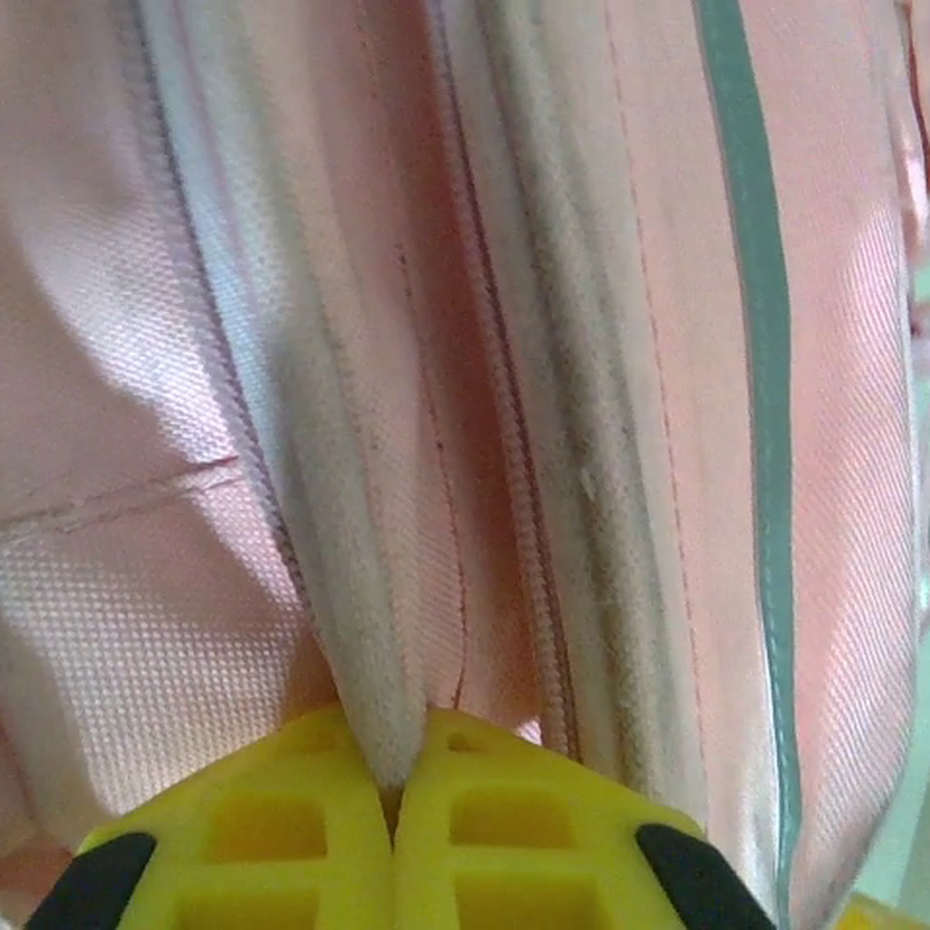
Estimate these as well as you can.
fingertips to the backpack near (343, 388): 0.047 meters.
